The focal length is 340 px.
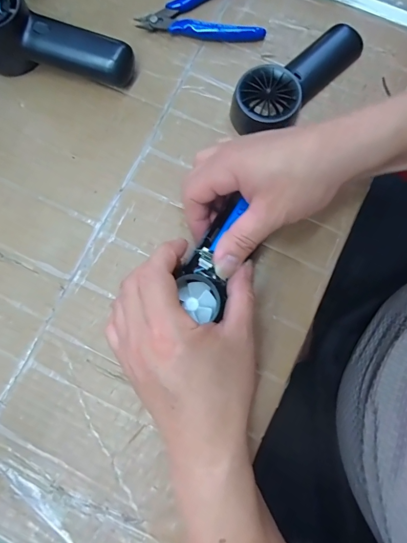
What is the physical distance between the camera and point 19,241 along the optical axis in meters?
0.296

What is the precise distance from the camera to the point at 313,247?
30.1cm

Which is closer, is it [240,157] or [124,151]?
[240,157]

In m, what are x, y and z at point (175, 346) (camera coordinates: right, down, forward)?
(-0.017, 0.044, 0.210)

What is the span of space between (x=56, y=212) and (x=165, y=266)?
5.45 inches

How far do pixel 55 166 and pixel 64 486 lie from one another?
26.1 centimetres

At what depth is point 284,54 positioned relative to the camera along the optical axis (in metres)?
0.323

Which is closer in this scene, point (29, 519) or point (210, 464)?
point (210, 464)

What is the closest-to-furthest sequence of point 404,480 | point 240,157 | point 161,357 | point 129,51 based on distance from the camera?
point 161,357
point 240,157
point 404,480
point 129,51

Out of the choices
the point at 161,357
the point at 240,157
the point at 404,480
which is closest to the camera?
the point at 161,357

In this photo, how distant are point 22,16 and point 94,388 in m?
0.321

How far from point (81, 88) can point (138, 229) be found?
0.500ft

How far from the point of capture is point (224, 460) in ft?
0.699

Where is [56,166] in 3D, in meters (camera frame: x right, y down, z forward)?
(-0.134, -0.096, 0.306)

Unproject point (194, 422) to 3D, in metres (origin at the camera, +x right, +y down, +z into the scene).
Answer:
(-0.006, 0.088, 0.211)

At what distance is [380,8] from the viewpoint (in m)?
0.334

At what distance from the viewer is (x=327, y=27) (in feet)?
1.078

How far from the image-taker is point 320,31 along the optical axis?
329mm

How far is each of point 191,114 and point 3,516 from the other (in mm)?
360

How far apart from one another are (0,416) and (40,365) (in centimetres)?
4.7

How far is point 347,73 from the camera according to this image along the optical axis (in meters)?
0.320

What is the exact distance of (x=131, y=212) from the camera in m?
0.302

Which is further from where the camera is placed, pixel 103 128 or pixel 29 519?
pixel 103 128
